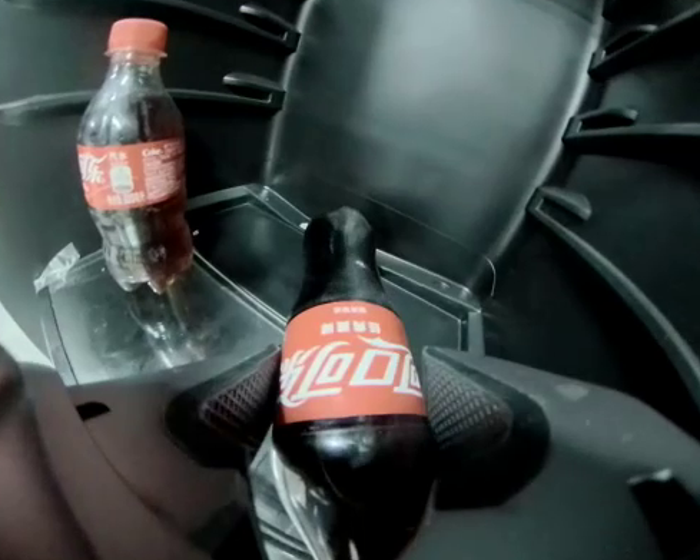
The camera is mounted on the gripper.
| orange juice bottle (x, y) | No orange juice bottle in view |
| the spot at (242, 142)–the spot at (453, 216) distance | 9.7 in |
